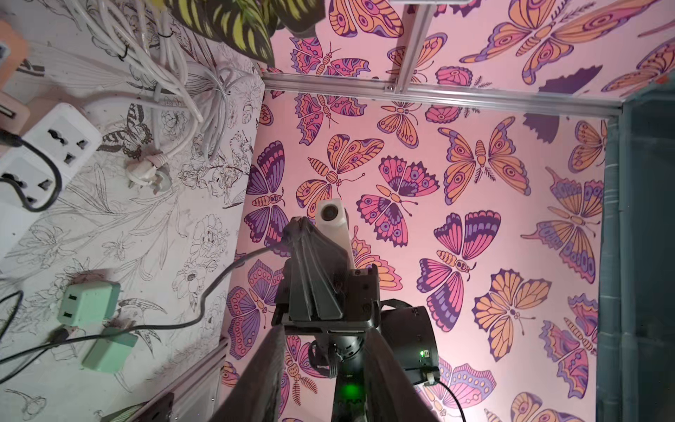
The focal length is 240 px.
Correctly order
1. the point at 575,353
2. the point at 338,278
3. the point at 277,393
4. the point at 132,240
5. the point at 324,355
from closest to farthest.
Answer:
the point at 277,393, the point at 338,278, the point at 324,355, the point at 132,240, the point at 575,353

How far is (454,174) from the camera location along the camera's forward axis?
64.6cm

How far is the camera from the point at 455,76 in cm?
60.6

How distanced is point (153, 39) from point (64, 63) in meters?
0.113

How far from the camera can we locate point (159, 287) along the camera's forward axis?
408mm

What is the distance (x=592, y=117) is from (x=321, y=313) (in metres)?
0.871

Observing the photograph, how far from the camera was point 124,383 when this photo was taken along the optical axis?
36.6 centimetres

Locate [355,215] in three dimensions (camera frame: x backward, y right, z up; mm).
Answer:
(-669, 83, -22)

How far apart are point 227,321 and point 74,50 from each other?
24.78 inches

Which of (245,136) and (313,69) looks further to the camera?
(313,69)

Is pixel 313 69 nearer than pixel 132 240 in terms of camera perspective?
No

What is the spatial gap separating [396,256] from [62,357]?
621mm

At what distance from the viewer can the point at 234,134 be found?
1.890 ft

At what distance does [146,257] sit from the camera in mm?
376

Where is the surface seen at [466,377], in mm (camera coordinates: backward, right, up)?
(-587, 349, -398)

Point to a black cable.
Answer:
(228, 268)

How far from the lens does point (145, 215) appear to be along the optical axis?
365 mm

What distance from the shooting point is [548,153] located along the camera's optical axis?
0.621 meters
